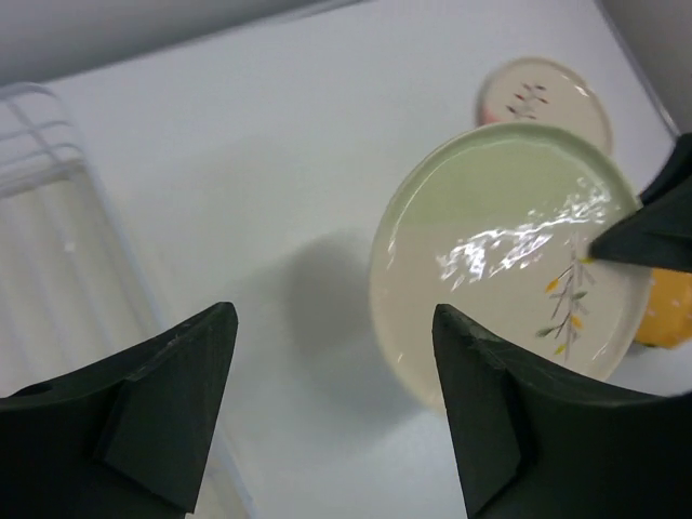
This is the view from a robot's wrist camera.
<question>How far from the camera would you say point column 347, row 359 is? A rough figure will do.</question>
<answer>Roughly 45 centimetres</answer>
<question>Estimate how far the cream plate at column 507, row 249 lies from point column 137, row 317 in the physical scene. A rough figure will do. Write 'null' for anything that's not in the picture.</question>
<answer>Roughly 34 centimetres</answer>
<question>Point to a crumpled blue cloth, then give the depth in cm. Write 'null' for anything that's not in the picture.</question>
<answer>null</answer>
